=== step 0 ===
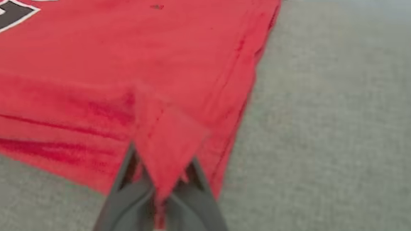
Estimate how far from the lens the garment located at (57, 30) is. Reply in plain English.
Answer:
Somewhere near 21.9 centimetres.
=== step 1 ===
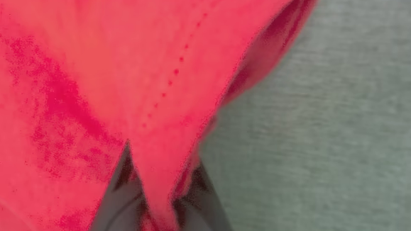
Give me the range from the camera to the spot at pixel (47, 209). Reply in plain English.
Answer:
The spot at pixel (47, 209) sits about 12.4 centimetres away.
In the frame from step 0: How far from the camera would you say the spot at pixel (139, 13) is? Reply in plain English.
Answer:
Looks like 23.8 centimetres.
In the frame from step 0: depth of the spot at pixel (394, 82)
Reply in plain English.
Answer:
It's roughly 23.2 centimetres from the lens.
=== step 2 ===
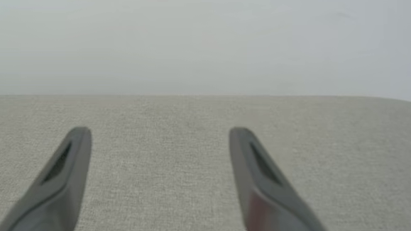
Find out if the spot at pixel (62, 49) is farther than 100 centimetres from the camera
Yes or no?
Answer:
no
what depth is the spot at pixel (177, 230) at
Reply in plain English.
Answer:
Somewhere near 28.4 centimetres.
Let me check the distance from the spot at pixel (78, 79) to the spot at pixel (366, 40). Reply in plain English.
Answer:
My estimate is 53.6 centimetres.
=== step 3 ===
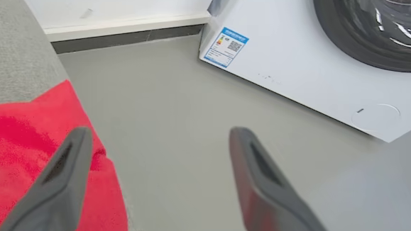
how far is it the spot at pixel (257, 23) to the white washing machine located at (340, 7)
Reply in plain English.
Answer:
Around 18.2 centimetres, point to point.
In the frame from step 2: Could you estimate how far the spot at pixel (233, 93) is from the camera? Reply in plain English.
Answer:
About 69.4 centimetres from the camera.
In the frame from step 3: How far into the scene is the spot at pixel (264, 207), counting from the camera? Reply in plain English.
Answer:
Approximately 8.2 centimetres.
